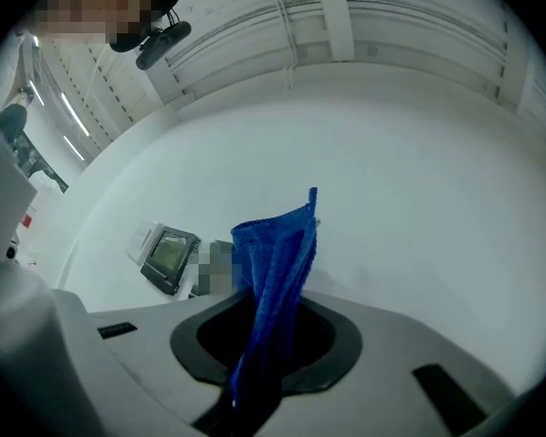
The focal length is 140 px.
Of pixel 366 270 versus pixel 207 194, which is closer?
pixel 366 270

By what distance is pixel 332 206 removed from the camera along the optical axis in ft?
0.494

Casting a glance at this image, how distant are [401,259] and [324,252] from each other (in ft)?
0.241

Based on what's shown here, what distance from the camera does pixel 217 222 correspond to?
180 millimetres

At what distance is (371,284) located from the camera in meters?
0.099

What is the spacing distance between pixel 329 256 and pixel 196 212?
7.69 inches

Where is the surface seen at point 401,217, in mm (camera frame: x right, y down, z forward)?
(135, -2, 120)

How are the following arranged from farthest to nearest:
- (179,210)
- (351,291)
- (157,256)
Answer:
(179,210) > (157,256) > (351,291)

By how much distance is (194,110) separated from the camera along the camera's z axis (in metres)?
1.070

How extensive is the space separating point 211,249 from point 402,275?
0.197m

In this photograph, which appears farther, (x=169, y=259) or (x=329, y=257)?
(x=169, y=259)

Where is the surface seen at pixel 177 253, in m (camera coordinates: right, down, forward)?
(-0.128, 0.046, 0.168)

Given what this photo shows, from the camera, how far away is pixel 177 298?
13.8cm

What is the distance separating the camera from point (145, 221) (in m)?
0.239

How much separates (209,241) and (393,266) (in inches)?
7.77

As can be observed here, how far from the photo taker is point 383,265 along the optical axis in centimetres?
10.4

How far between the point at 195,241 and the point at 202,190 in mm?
105

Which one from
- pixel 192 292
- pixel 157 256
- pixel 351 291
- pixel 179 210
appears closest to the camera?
pixel 351 291

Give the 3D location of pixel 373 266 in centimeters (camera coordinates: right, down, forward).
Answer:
(8.8, 4.2, 10.7)

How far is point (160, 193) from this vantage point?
29.4cm

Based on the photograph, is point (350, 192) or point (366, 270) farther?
point (350, 192)

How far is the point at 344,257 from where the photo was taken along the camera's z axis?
119 millimetres

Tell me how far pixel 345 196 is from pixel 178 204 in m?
0.272
